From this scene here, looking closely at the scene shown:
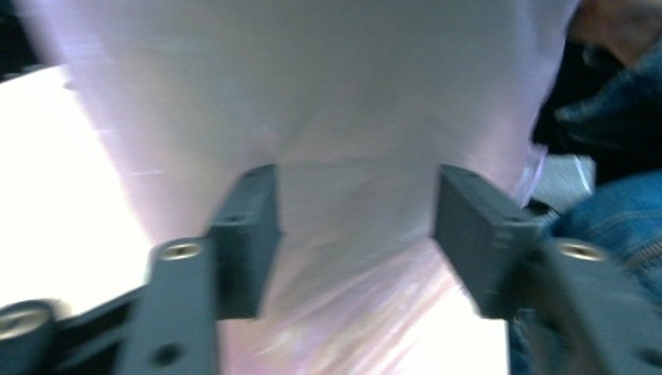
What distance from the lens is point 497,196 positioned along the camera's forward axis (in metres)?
0.089

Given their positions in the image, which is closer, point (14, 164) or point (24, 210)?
point (24, 210)

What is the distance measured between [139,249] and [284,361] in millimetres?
132

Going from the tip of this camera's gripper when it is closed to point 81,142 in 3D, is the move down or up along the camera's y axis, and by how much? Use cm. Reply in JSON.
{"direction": "up", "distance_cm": 5.2}

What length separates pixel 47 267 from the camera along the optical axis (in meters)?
0.222

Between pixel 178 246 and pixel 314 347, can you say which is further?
pixel 314 347

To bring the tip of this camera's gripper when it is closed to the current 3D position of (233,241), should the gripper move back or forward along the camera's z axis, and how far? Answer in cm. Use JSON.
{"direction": "back", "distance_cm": 3.7}

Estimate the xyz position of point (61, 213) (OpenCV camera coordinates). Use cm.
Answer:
(-20.9, 2.0, 26.1)

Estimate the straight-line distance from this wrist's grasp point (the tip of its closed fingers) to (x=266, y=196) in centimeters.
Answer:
3.5

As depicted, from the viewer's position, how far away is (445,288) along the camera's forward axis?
0.744 feet

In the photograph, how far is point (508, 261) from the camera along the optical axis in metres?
0.076

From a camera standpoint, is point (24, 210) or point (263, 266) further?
point (24, 210)

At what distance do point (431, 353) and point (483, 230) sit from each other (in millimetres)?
145

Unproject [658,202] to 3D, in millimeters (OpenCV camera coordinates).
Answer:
(228, 10, 234)

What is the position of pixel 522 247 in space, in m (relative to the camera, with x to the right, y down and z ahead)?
(0.042, 0.013, 0.074)

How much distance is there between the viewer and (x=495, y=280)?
7.8 cm

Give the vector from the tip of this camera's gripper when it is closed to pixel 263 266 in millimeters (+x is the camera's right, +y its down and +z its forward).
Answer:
(-27, 13, -25)

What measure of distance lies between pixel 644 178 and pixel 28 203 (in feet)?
1.599

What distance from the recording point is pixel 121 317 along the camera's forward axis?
0.213 feet

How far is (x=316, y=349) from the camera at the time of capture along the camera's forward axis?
0.631 feet

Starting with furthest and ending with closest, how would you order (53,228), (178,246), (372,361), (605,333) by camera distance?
(53,228) > (372,361) > (178,246) > (605,333)

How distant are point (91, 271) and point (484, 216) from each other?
0.245m

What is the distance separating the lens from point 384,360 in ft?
0.625

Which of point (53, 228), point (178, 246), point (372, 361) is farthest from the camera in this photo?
point (53, 228)

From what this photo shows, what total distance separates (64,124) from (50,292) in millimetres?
234

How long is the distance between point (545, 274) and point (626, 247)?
214 mm

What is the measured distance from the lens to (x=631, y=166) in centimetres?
40.0
